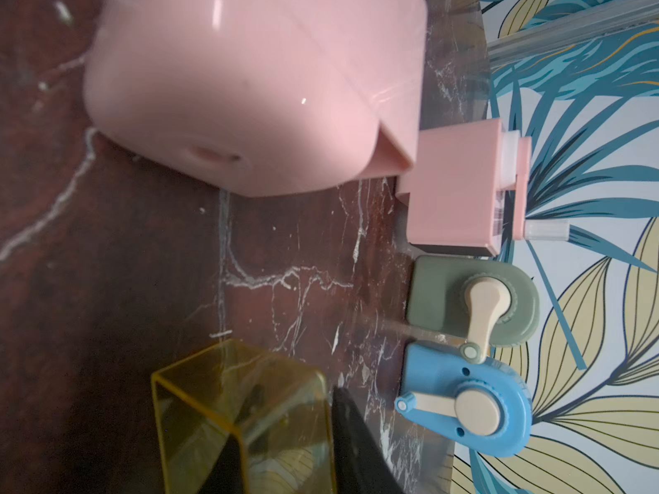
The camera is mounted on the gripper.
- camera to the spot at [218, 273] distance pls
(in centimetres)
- 9.5cm
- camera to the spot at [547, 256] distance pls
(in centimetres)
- 49.7cm
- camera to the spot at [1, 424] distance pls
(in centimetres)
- 5.2cm
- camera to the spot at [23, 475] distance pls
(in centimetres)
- 5.6cm
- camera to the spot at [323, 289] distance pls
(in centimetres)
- 14.9cm
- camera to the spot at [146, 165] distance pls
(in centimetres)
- 7.3cm
